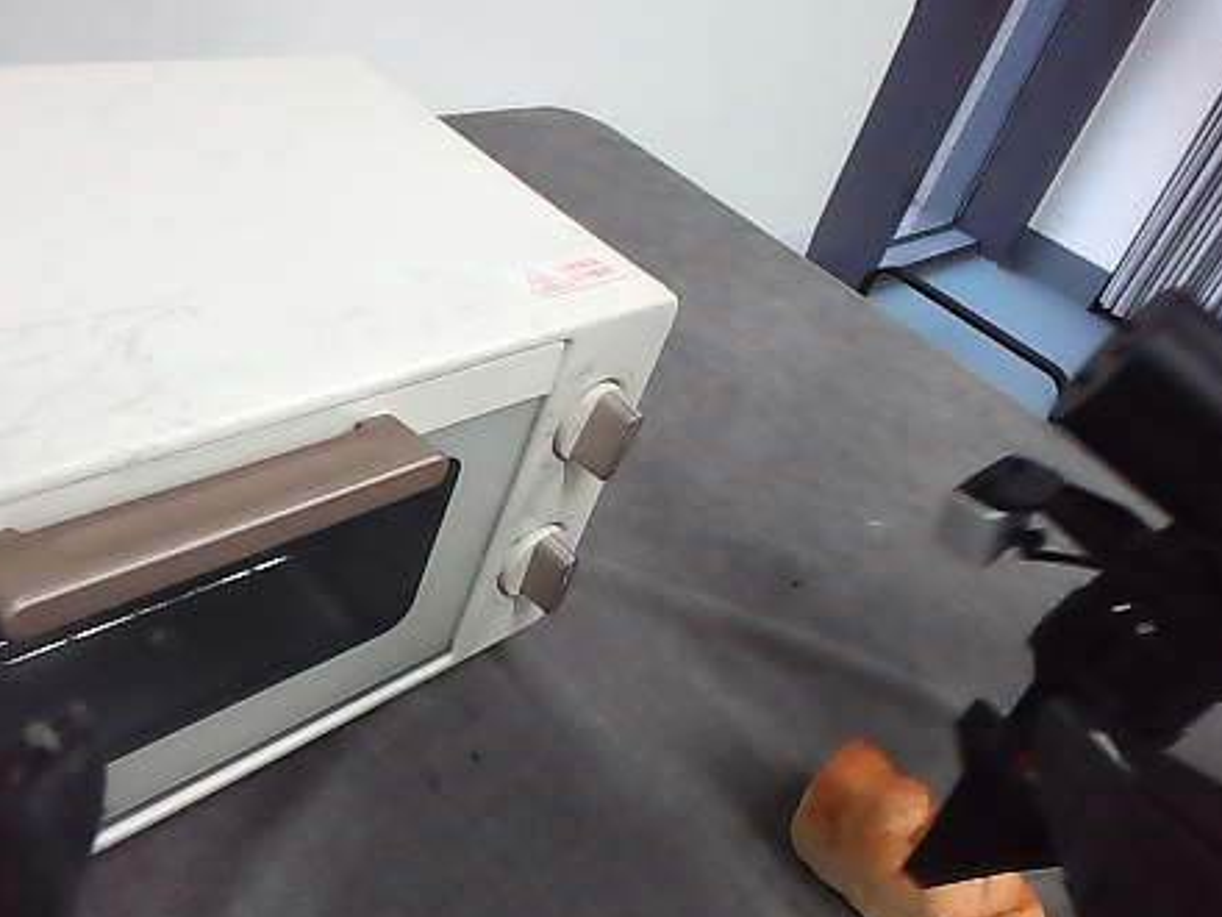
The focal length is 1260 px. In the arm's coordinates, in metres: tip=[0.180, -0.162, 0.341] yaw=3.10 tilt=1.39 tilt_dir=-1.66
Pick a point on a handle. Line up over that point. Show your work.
Handle: at (193, 532)
Spot straight below the gripper: below the picture
Offset right in the picture: about -0.069 m
Offset up in the picture: about 0.167 m
Picture right, in the arm's axes = (cos(yaw), sin(yaw)) = (cos(3.10), sin(3.10)) = (-0.999, 0.042)
Picture up, in the arm's axes = (-sin(yaw), cos(yaw)) = (-0.042, -0.999)
Move = offset right * picture right + offset up * picture up = -0.069 * (-0.999, 0.042) + 0.167 * (-0.042, -0.999) = (0.062, -0.170) m
Goal = tip + move = (0.180, -0.162) + (0.062, -0.170) = (0.242, -0.332) m
Length of the move = sqrt(0.062^2 + (-0.170)^2) = 0.181 m
Already lined up (within 0.02 m)? 0.181 >= 0.02, so no
